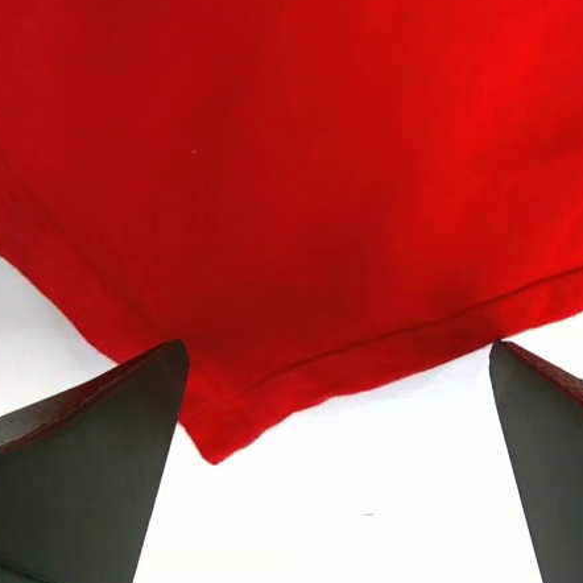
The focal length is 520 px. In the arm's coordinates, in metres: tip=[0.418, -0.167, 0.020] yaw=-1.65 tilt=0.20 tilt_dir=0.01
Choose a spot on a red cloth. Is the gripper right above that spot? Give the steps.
Red cloth: at (337, 180)
Spot straight below the gripper: (336, 338)
Offset right in the picture ~ 0.001 m
Offset up in the picture ~ 0.051 m
Picture right, in the arm's axes = (cos(yaw), sin(yaw)) = (cos(-1.65), sin(-1.65)) = (-0.079, -0.997)
Picture up, in the arm's axes = (-sin(yaw), cos(yaw)) = (0.997, -0.079)
Move = offset right * picture right + offset up * picture up = 0.001 * (-0.079, -0.997) + 0.051 * (0.997, -0.079) = (0.051, -0.005) m
New position = tip + move = (0.418, -0.167) + (0.051, -0.005) = (0.469, -0.172) m
Length of the move = sqrt(0.051**2 + (-0.005)**2) = 0.051 m
Lined up (within 0.02 m)? 0.051 >= 0.02, so no
